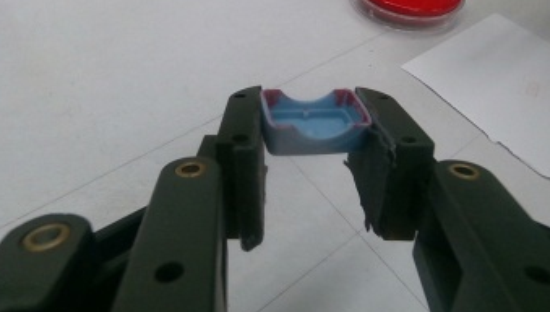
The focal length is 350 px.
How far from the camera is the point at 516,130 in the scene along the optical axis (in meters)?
0.186

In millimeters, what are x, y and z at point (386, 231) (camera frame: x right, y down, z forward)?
(28, 19, 89)

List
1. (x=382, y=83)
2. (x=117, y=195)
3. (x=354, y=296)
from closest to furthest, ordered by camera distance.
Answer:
(x=354, y=296) < (x=117, y=195) < (x=382, y=83)

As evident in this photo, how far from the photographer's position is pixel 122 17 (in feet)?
0.760

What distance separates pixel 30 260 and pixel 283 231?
10.5cm

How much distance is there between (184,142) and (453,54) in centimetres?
17.6

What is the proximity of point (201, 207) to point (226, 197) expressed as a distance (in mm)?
18

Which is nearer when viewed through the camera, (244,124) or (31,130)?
(244,124)

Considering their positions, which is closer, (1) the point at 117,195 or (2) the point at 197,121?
(1) the point at 117,195

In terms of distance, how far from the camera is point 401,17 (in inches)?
8.90

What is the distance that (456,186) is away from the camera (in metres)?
0.071

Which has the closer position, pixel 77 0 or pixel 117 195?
pixel 117 195

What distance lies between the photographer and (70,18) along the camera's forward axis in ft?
0.750

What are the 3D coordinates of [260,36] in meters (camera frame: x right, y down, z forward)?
(-0.009, -0.077, 0.225)

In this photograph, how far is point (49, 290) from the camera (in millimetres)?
49

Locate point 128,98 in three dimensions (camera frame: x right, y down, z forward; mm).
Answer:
(-79, -31, 191)

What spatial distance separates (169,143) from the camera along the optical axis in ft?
0.572

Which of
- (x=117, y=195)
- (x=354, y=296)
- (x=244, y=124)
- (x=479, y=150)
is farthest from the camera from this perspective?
(x=479, y=150)

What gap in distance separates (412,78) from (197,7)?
15.1 cm

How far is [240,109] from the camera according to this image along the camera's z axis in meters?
0.098

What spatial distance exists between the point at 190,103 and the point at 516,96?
18.8 centimetres

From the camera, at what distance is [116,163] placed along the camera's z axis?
0.547 feet

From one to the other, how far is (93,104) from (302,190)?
0.120 meters
